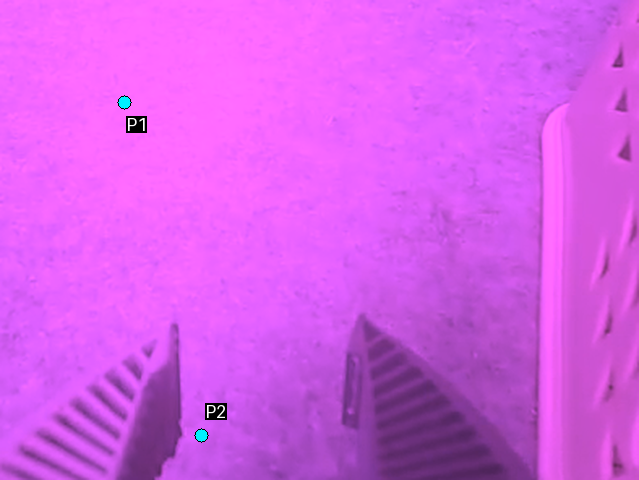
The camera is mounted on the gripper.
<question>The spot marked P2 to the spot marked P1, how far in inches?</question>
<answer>3.8</answer>
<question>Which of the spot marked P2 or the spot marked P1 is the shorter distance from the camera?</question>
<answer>spot marked P2</answer>
